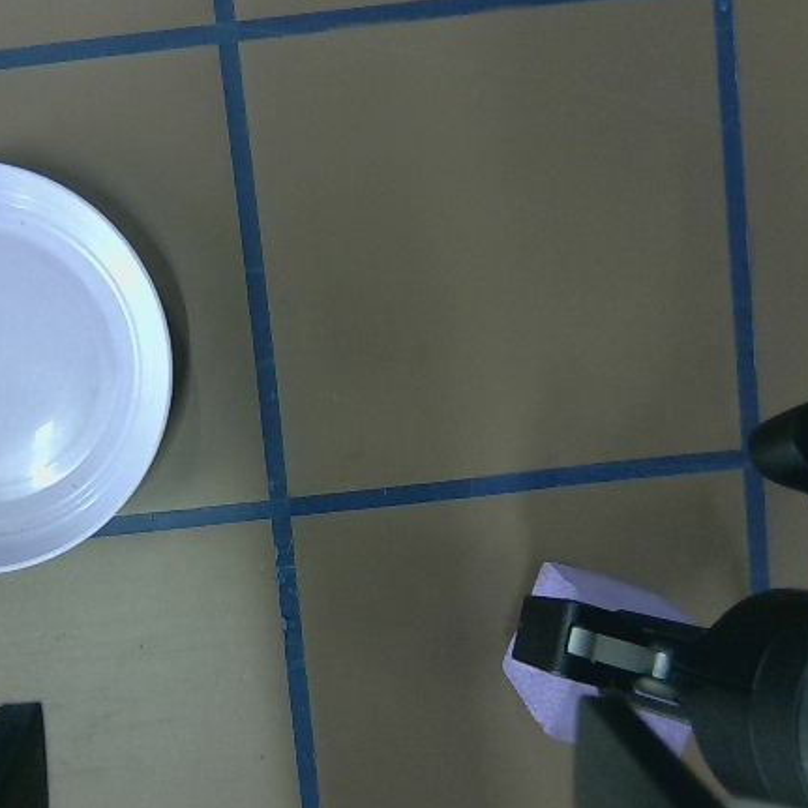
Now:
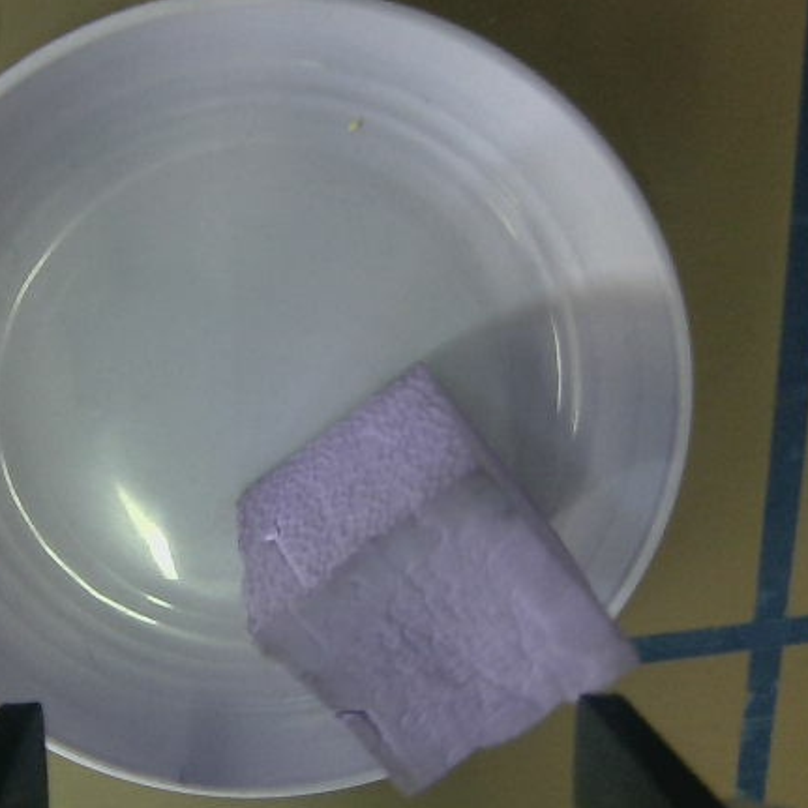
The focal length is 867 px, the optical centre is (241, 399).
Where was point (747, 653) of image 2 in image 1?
[268, 521]
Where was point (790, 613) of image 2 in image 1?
[289, 495]
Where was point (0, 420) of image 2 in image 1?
out of view
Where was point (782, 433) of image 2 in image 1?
[263, 385]
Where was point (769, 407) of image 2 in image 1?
[252, 369]
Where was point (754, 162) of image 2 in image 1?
[220, 242]
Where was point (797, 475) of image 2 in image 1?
[276, 409]
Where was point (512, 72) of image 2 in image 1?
[71, 195]
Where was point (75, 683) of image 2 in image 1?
out of view
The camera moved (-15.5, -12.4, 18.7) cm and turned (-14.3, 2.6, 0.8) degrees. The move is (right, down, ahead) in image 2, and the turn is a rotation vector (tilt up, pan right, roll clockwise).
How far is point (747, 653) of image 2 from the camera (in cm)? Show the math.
In image 1: (268, 521)
Lens distortion: small
Without the rotation = (268, 521) rotated by (14.3, -2.6, -0.8) degrees = (229, 303)
Parallax in x = 229 - 747 = -518 px
Pixels from centre = 229 - 241 = -12 px
Depth = (focal length * move right - pixels from centre * move ahead) / parallax = (867 * (-15.5) - (-12) * 18.7) / (-518) = (-13438.5 - (-224.4)) / (-518) = -13214.1 / (-518) = 25.5 cm
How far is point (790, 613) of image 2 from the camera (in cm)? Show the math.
In image 1: (289, 495)
Lens distortion: small
Without the rotation = (289, 495) rotated by (14.3, -2.6, -0.8) degrees = (249, 277)
Parallax in x = 249 - 790 = -541 px
Pixels from centre = 249 - 241 = 8 px
Depth = (focal length * move right - pixels from centre * move ahead) / parallax = (867 * (-15.5) - 8 * 18.7) / (-541) = (-13438.5 - 149.6) / (-541) = -13588.1 / (-541) = 25.1 cm
